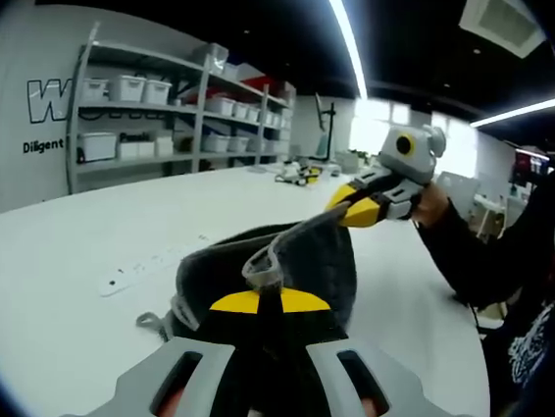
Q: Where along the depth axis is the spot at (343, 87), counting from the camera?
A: 4880 mm
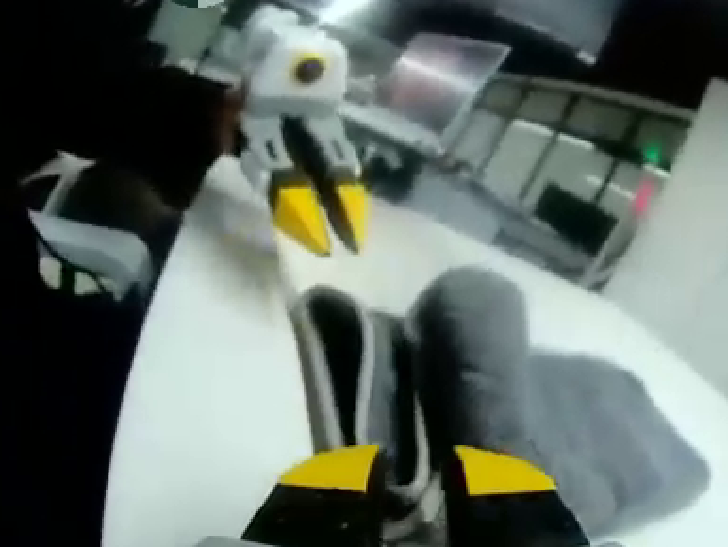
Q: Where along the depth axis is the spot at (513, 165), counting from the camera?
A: 4504 mm
